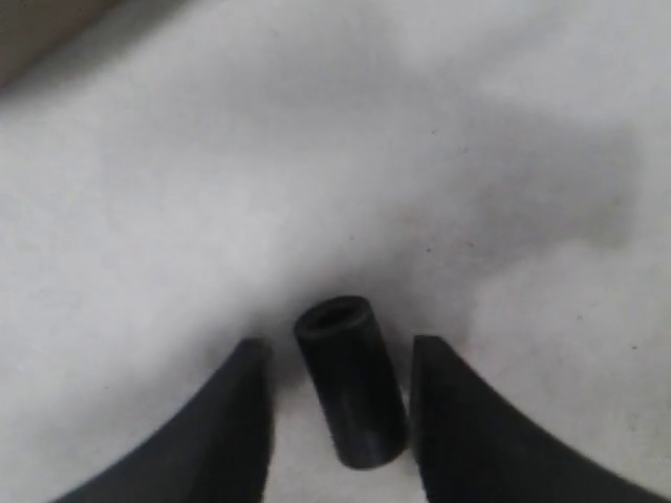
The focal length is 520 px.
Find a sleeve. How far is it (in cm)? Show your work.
Position in the image: (350, 395)
Edges: (325, 300), (385, 465)
Size in the image = sqrt((385 - 325)^2 + (465 - 300)^2) = 176 px
True size ≈ 3.8 cm
Depth = focal length * true size / size in the image = 520 * 3.8 / 176 = 11.2 cm
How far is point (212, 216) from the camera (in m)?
0.111
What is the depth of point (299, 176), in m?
0.111
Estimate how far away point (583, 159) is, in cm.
12.1
